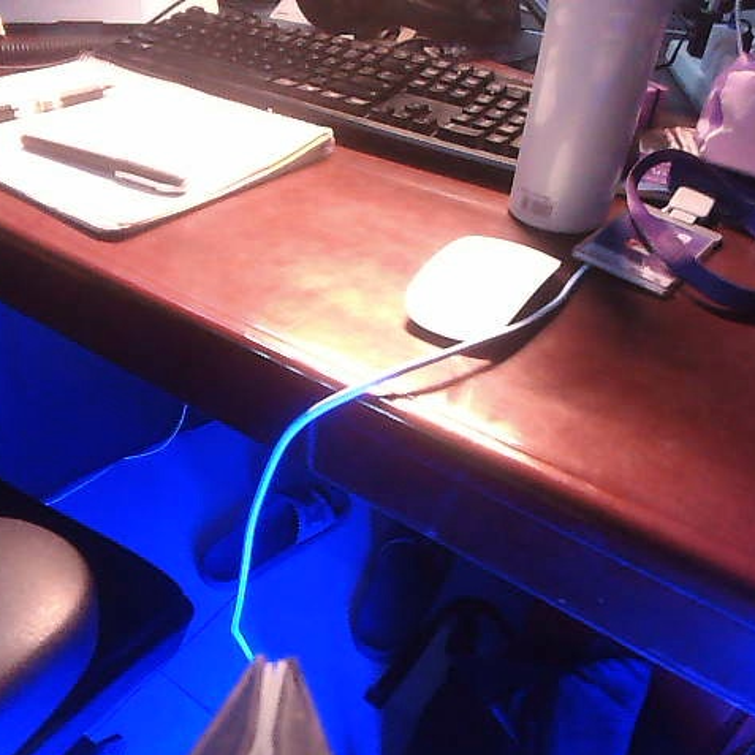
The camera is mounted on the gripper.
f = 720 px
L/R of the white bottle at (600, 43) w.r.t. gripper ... Right
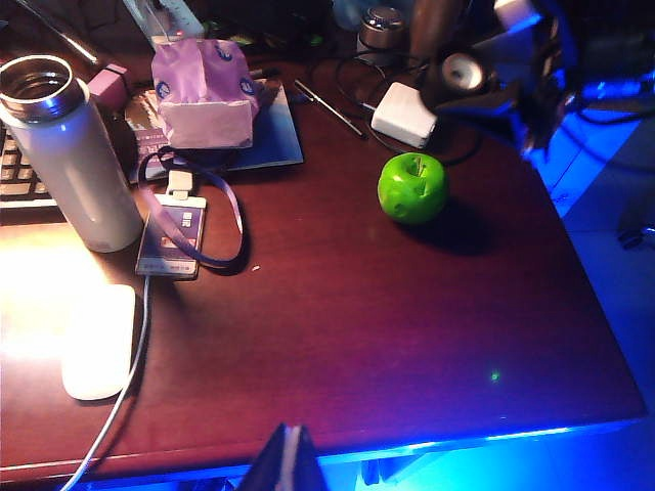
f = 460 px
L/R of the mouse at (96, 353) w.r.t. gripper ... Left
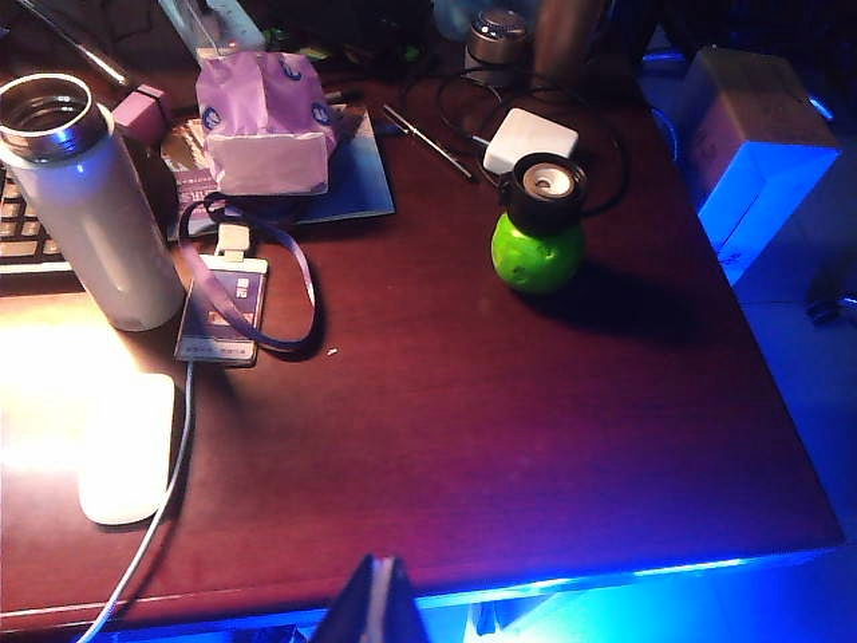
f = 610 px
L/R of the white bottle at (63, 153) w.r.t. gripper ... Left
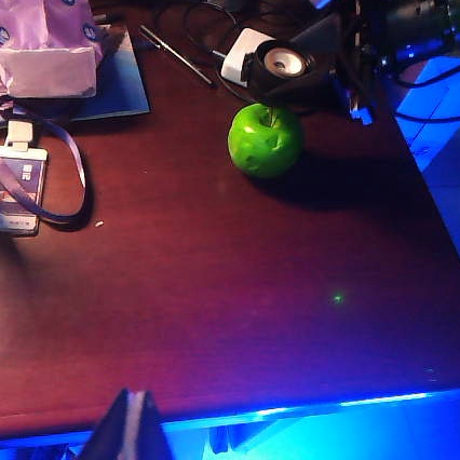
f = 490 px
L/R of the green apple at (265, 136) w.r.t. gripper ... Right
